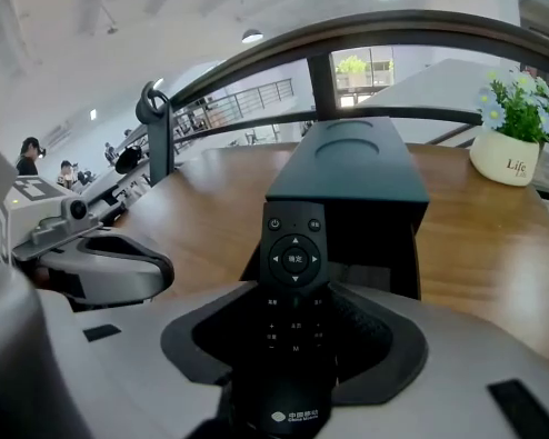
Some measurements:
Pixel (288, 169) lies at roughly 190 millimetres from the camera.
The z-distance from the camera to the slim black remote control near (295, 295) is 100 millimetres.
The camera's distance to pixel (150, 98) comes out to 540 millimetres.
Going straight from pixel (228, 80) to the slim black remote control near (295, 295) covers 658 millimetres.
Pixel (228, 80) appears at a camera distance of 461 millimetres.
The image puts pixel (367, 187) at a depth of 131 millimetres.
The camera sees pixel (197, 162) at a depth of 582 millimetres.
